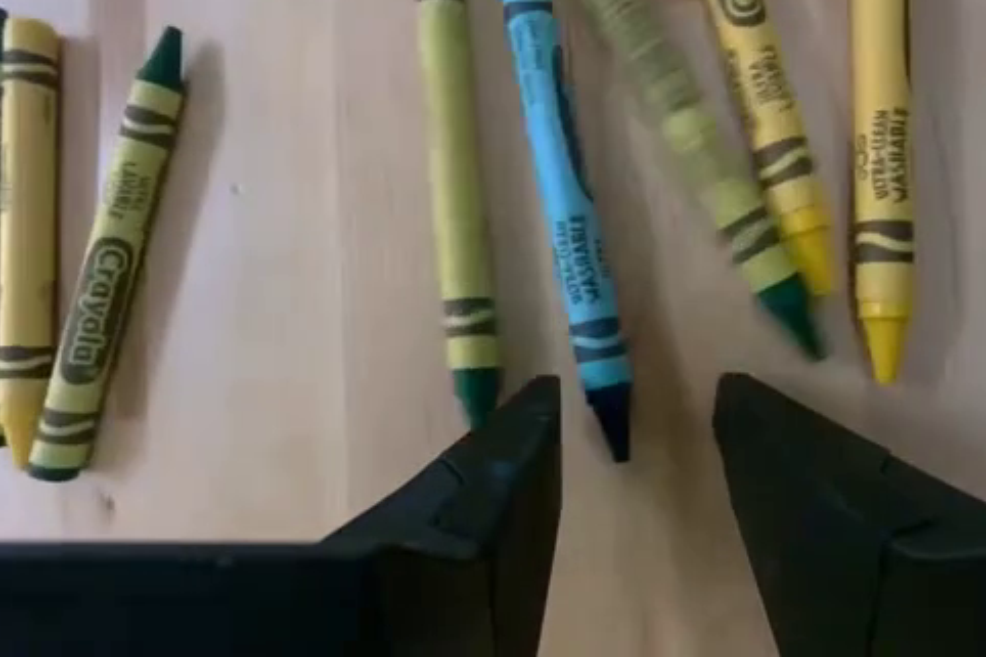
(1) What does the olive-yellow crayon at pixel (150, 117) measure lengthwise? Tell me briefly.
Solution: I'd put the olive-yellow crayon at pixel (150, 117) at 85 mm.
